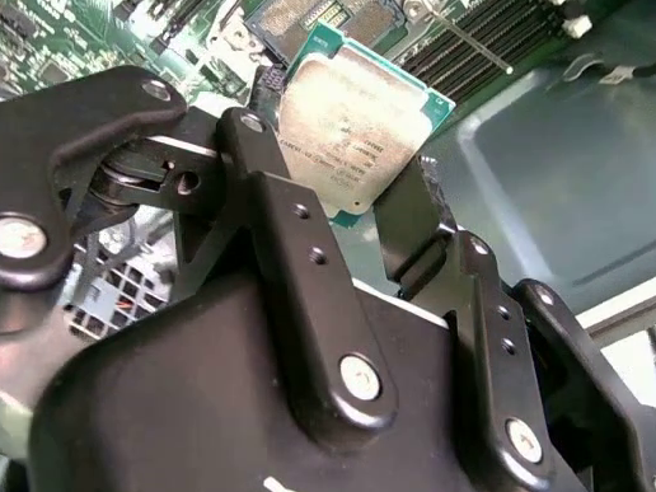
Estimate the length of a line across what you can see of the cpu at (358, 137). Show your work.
Actual size ≈ 4.3 cm
Edges: (284, 90), (403, 166)
Apparent size = √((403 - 284)² + (166 - 90)²) = 141 px
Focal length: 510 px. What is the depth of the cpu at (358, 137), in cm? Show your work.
Distance = focal length · actual size / apparent size = 510 · 4.3 / 141 = 15.6 cm
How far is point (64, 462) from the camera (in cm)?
5.1
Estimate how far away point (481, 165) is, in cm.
25.1
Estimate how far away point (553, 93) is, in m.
0.249
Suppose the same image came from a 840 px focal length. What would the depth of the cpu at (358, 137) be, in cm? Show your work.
Distance = focal length · actual size / apparent size = 840 · 4.3 / 141 = 25.6 cm
